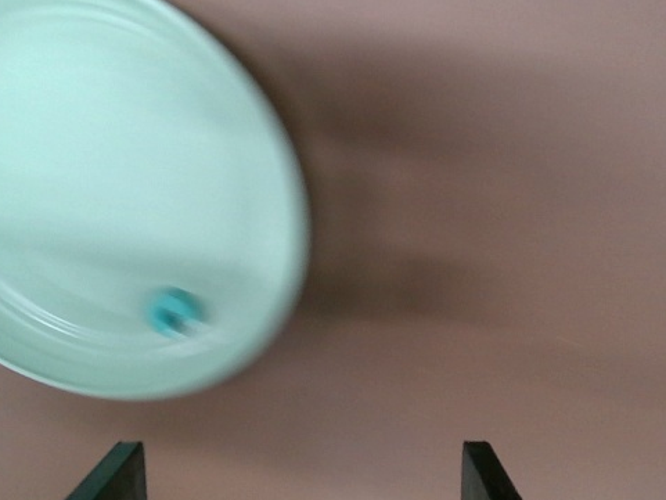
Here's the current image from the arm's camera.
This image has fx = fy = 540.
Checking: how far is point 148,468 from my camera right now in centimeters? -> That's 33.4 cm.
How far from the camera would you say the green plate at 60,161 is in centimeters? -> Around 24.6 cm.
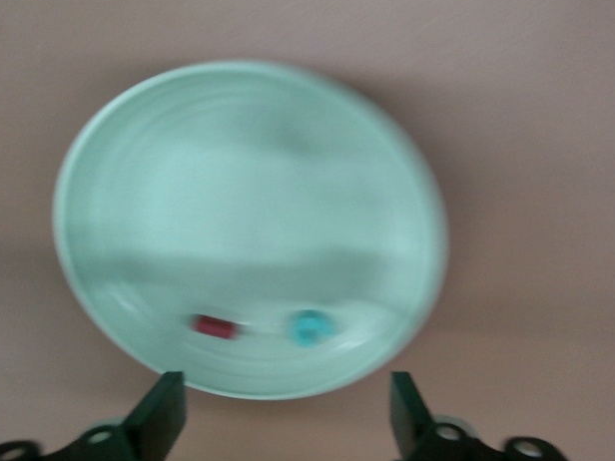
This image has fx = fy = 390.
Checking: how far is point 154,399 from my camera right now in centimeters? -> That's 12.8 cm.
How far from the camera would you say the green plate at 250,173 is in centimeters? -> Around 20.9 cm.
